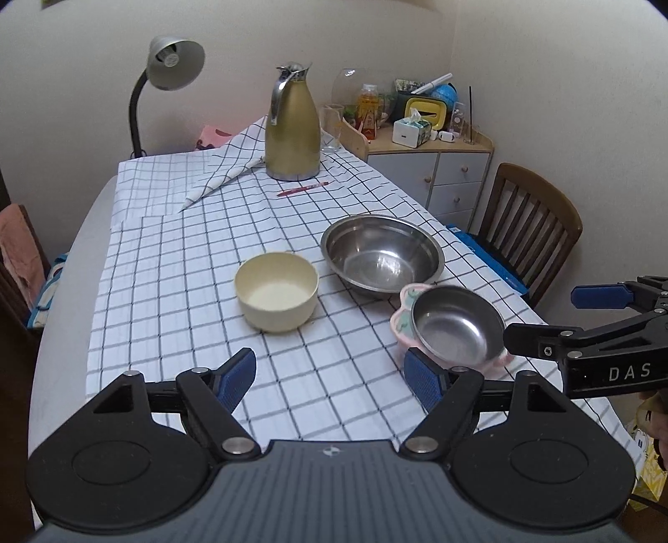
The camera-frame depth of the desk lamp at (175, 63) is 533 millimeters.
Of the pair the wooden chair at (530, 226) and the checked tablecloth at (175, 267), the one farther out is the wooden chair.
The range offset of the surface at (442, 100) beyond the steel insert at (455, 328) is 623 millimeters.
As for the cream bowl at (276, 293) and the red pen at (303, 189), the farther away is the red pen.
